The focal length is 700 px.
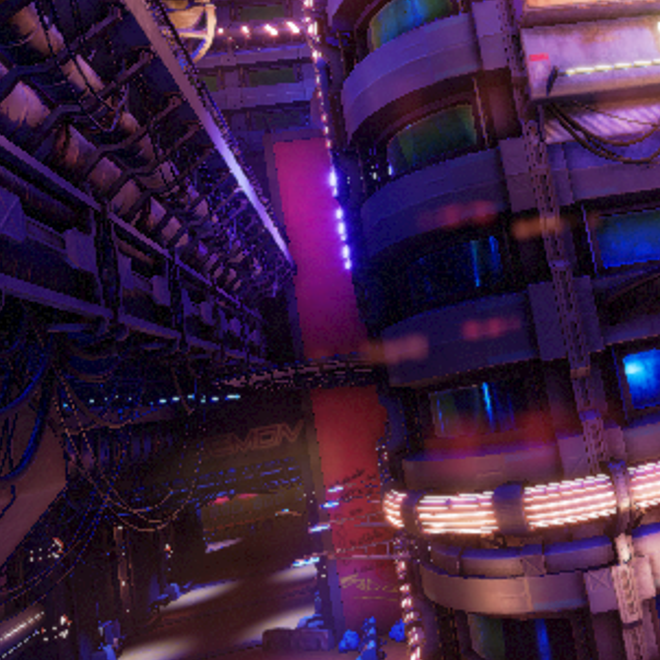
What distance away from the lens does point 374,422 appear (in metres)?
36.8

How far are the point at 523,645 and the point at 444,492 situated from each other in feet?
11.2

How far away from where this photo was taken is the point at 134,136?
15221mm

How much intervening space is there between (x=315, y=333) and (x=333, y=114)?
20471 mm

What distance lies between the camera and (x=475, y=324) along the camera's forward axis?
1374cm

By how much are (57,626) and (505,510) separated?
33060mm

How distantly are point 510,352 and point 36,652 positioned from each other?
34398 mm

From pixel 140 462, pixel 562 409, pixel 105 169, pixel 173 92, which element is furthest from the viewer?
pixel 140 462

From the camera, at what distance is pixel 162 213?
68.6ft

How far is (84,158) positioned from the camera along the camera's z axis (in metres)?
15.4

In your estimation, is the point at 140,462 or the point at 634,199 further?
the point at 140,462

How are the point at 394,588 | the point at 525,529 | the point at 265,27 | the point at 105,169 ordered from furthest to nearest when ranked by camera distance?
the point at 265,27, the point at 394,588, the point at 105,169, the point at 525,529

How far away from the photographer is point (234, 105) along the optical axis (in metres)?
46.6

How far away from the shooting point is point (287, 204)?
38.2 meters

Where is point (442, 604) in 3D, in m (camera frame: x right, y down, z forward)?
(2.48, 5.73, 14.97)

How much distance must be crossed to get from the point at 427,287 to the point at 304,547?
169 feet

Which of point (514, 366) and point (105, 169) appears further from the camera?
point (105, 169)

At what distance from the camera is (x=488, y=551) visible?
14.0 m

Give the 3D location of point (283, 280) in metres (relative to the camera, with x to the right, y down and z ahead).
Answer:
(-2.05, -2.57, 36.39)

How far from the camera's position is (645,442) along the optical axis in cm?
1292

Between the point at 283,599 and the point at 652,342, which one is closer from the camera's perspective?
the point at 652,342

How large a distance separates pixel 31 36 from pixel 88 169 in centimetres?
420

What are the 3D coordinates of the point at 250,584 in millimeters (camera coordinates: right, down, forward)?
(-5045, 18059, 53939)
